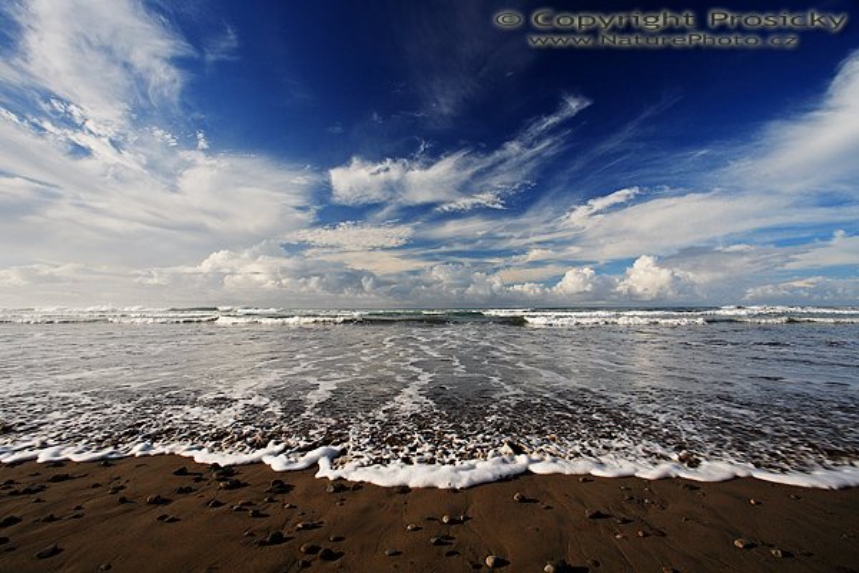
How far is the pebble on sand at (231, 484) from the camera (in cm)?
481.4
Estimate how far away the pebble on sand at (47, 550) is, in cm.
356.5
